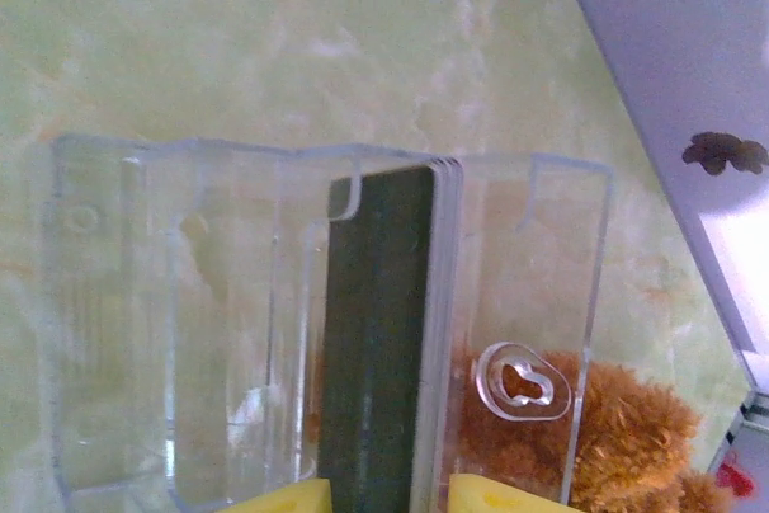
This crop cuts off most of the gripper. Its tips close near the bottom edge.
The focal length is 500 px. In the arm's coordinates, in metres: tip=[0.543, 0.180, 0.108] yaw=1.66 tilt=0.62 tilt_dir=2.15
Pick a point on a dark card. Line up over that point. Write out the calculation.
Dark card: at (378, 356)
Going straight down, the gripper lands at: (390, 499)
Gap right in the image: about -0.004 m
Gap up in the image: about 0.030 m
Image right, in the arm's axes = (cos(yaw), sin(yaw)) = (cos(1.66), sin(1.66)) = (-0.089, 0.996)
Image up, in the arm's axes = (-sin(yaw), cos(yaw)) = (-0.996, -0.089)
Move = gap right * image right + gap up * image up = -0.004 * (-0.089, 0.996) + 0.030 * (-0.996, -0.089) = (-0.030, -0.007) m
Goal = tip + move = (0.543, 0.180) + (-0.030, -0.007) = (0.513, 0.173) m
Distance to move = sqrt((-0.030)^2 + (-0.007)^2) = 0.031 m
Lined up already (within 0.02 m)? 0.031 >= 0.02, so no
